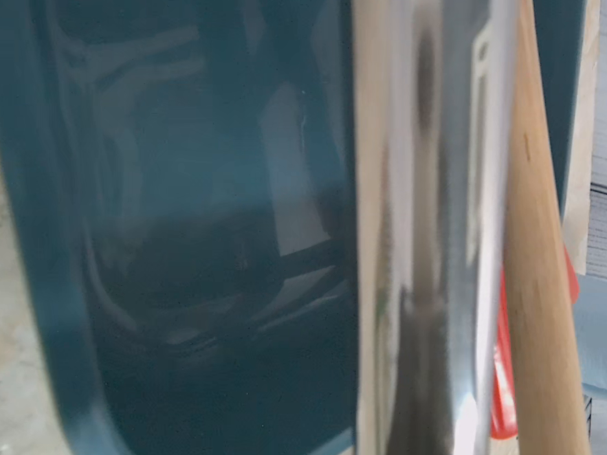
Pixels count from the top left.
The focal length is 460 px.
The camera sees the surface at x=39, y=139 at a depth of 9.3 centimetres.
The surface at x=130, y=53 and the surface at x=594, y=195 differ in depth, and the closer of them is the surface at x=130, y=53.
The range from the camera to the surface at x=258, y=196 is 19.7 centimetres.
The surface at x=195, y=5 appears at a camera distance of 16.7 centimetres.
